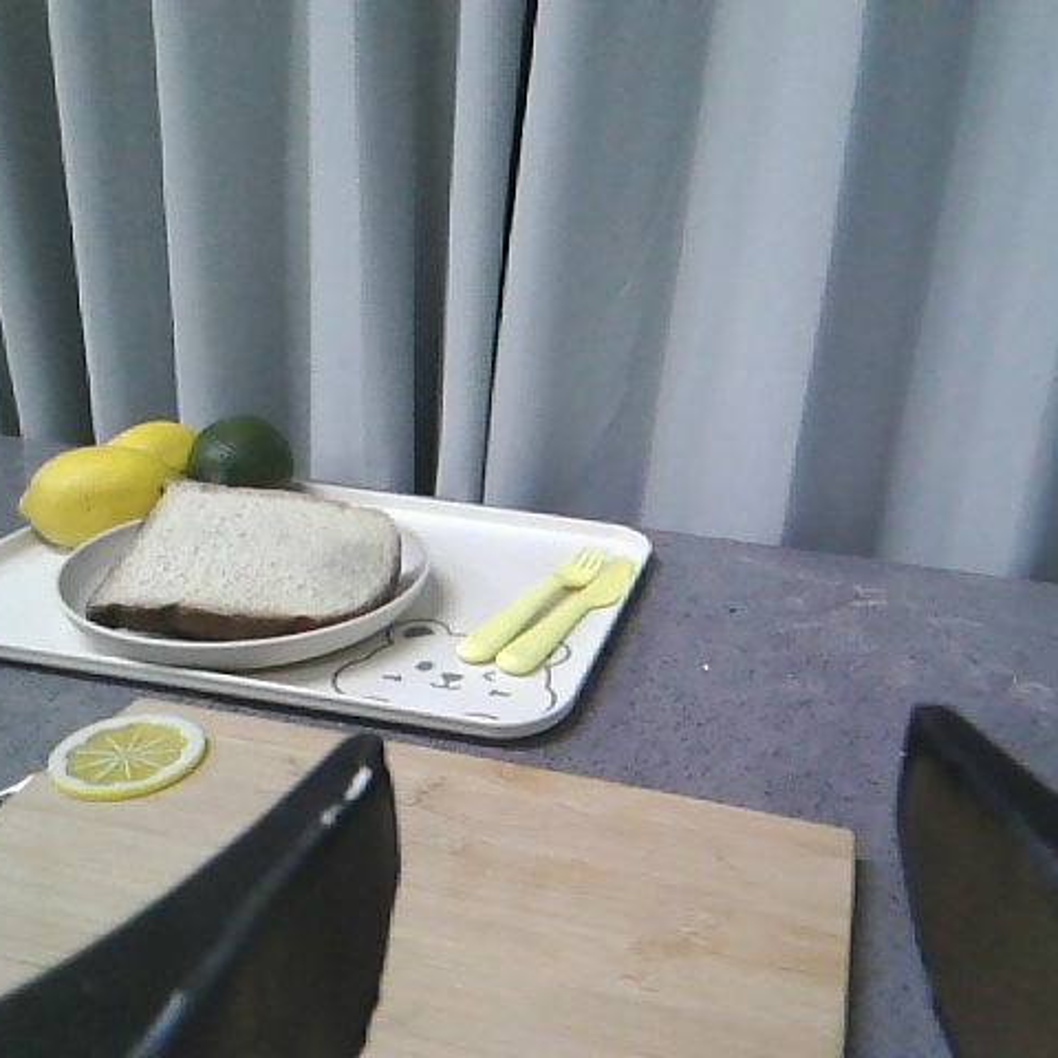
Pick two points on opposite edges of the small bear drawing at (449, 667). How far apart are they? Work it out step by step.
True span ~ 10.2 cm
Opposite edges: (367, 654), (551, 685)
Span in pixels = sqrt((551 - 367)**2 + (685 - 654)**2) = 187 px
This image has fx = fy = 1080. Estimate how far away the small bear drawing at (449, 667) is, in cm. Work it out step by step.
Depth = focal length * true span / span in pixels = 1080 * 10.2 / 187 = 58.9 cm
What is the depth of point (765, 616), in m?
0.666
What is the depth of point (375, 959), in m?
0.101
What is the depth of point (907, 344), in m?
0.749
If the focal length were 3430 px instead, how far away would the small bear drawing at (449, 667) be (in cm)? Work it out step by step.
Depth = focal length * true span / span in pixels = 3430 * 10.2 / 187 = 187.1 cm
